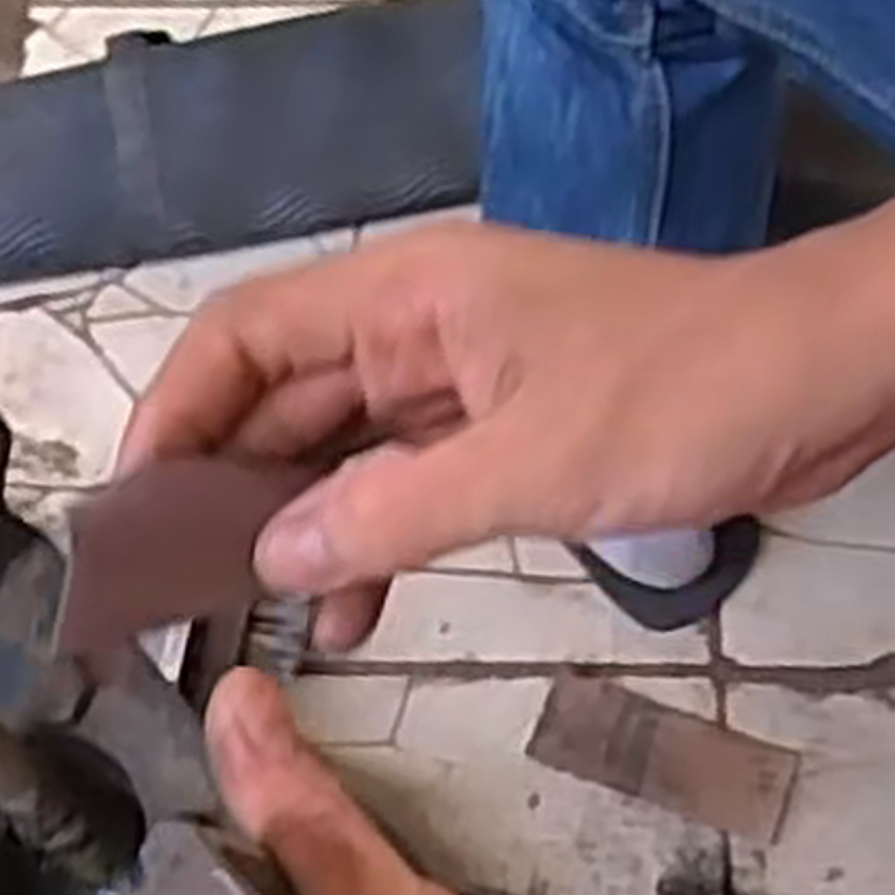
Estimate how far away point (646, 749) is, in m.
0.854
